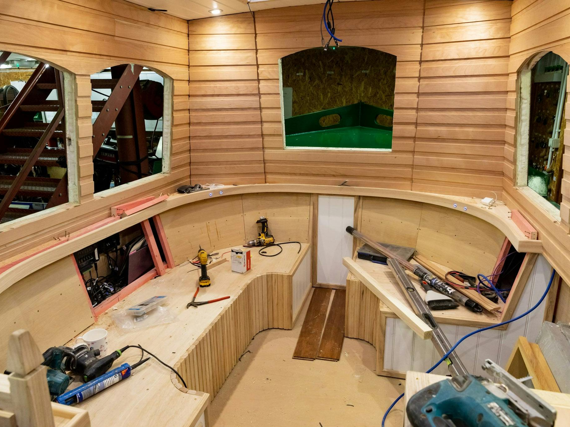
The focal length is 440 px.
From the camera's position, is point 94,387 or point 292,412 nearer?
point 94,387

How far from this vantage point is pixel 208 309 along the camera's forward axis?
10.9 feet

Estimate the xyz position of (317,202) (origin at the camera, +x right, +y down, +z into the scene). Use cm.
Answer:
(35, -11, 468)

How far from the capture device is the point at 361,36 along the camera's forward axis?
3996mm

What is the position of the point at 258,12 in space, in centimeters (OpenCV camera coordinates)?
(-26, -192, 417)

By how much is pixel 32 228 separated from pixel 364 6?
3.25 m

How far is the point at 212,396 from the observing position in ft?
10.5

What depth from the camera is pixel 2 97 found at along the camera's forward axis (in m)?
5.61

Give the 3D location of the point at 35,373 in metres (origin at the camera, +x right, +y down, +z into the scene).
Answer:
(-0.60, 0.39, 1.06)

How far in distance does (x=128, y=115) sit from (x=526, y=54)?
134 inches

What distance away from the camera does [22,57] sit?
6.67 metres

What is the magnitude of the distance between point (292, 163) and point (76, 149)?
2.18m

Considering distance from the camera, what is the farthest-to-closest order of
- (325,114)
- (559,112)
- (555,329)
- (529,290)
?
1. (325,114)
2. (559,112)
3. (529,290)
4. (555,329)

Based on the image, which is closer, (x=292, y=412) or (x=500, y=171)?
(x=292, y=412)

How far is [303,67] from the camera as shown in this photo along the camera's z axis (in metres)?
6.23

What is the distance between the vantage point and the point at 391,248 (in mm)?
4282

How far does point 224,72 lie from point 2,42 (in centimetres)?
222

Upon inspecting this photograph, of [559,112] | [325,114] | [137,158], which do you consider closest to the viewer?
[559,112]

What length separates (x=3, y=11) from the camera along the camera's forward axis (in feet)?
7.76

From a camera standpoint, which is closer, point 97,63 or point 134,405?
point 134,405

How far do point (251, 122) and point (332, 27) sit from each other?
1191mm

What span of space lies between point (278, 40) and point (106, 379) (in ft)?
10.7

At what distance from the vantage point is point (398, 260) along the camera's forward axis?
3.97m
